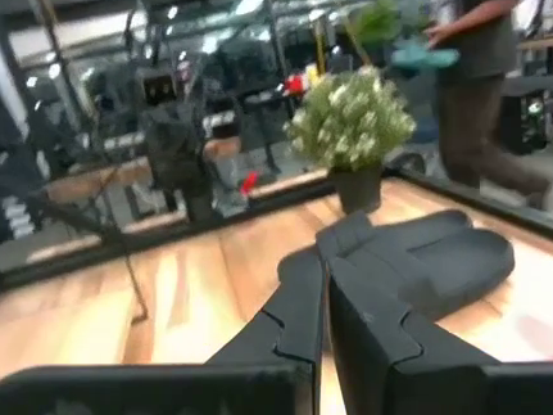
Along the camera's viewing axis, the spot at pixel x=34, y=152 is two hundred three centimetres out.
Between the spot at pixel x=348, y=139 and the spot at pixel x=273, y=157, the one that lies farther from the camera is the spot at pixel x=273, y=157.
Between the spot at pixel x=140, y=66 and the spot at pixel x=273, y=157, the distance is four hundred twenty-six centimetres.
Comparing the spot at pixel x=397, y=240 and the spot at pixel x=140, y=66, the smaller distance from the camera belongs to the spot at pixel x=397, y=240.
The estimated depth of the spot at pixel x=22, y=255 from the camera is eighty centimetres.
As far as I can tell, the spot at pixel x=403, y=261 is thirty-eight centimetres from the camera.
The segment joining the spot at pixel x=34, y=152 and the spot at pixel x=403, y=261 has a length of two hundred eleven centimetres.
